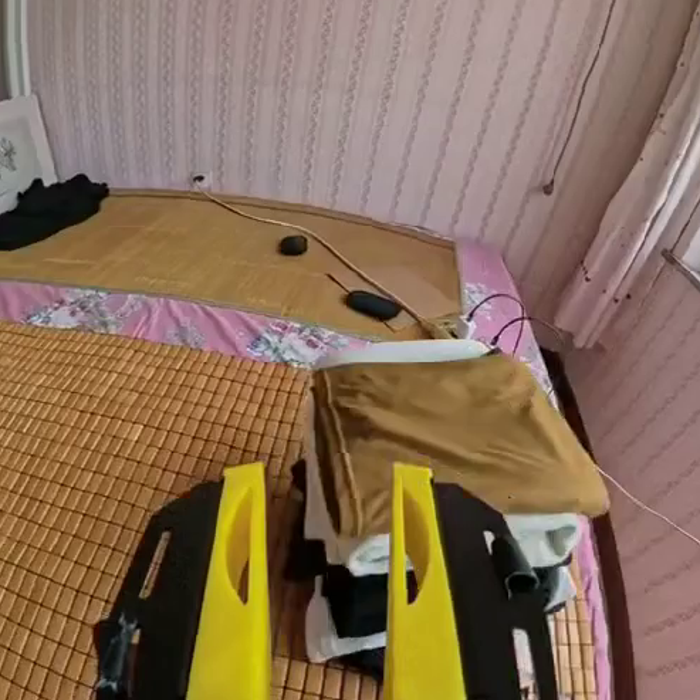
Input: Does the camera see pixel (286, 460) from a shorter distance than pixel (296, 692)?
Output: No
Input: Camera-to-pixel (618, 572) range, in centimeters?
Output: 96.6cm
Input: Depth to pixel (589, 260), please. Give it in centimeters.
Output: 135.2cm
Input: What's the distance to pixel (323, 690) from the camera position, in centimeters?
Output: 31.0cm
